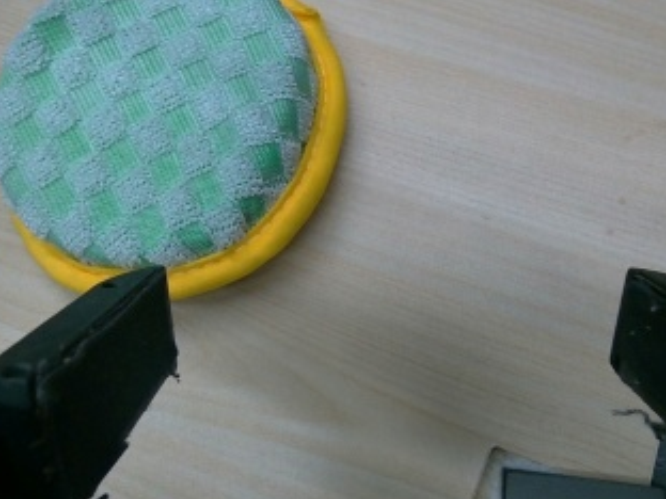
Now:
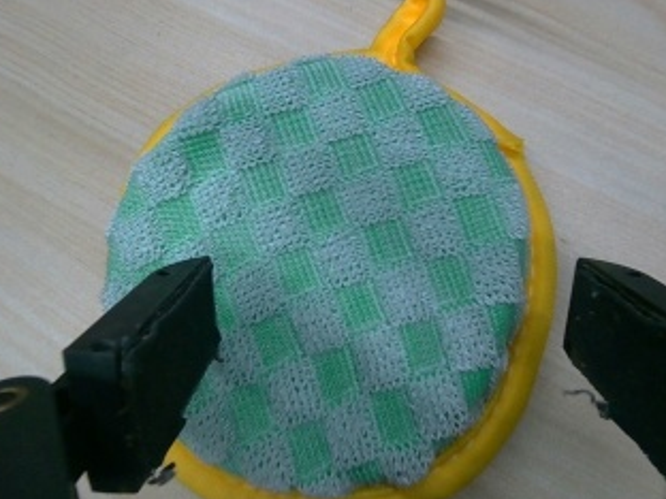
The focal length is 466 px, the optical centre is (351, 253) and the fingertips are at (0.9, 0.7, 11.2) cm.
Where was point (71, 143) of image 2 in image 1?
out of view
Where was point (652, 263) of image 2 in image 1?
[429, 88]
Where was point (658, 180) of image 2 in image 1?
[431, 30]
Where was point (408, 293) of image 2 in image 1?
[213, 104]
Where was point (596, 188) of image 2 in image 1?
[383, 42]
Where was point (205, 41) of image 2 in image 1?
out of view
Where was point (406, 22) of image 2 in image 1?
out of view
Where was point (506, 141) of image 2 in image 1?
[299, 8]
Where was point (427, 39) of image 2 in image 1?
out of view
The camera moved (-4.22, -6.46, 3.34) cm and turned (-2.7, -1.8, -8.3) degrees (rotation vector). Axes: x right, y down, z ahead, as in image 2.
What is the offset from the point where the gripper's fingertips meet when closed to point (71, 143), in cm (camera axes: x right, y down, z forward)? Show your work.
Match in image 1: out of view, so can't triangulate
Depth by eye ≈ 15.3 cm
Right of the camera = (x - centre x) × depth / focal length = (71 - 351) × 15.3 / 466 = -9.2 cm
Down from the camera = (y - centre y) × depth / focal length = (143 - 253) × 15.3 / 466 = -3.6 cm
From the fingertips = (right, down, depth) - fingertips = (-9.2, -3.6, 15.3) - (0.9, 0.7, 11.2) = (-10.1, -4.3, 4.1) cm
Between the fingers? no
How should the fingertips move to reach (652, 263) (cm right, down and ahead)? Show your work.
Match in image 1: (429, 88)
Lens distortion: small
Corrected for the turn = (429, 88) rotated by (2.7, 1.8, 8.3) degrees = (471, 76)
Shift in y = 76 - 263 = -187 px
Pixels from centre = 76 - 253 = -177 px
Depth = (focal length × move down - pixels from centre × move ahead) / shift = (466 × (-6.46) - (-177) × 3.34) / (-187) = (-3010.36 - (-591.18)) / (-187) = -2419.18 / (-187) = 12.9 cm
Right of the camera = (x - centre x) × depth / focal length = (652 - 351) × 12.9 / 466 = 8.3 cm
Down from the camera = (y - centre y) × depth / focal length = (263 - 253) × 12.9 / 466 = 0.3 cm
From the fingertips = (right, down, depth) - fingertips = (8.3, 0.3, 12.9) - (0.9, 0.7, 11.2) = (7.4, -0.4, 1.7) cm
Between the fingers? no
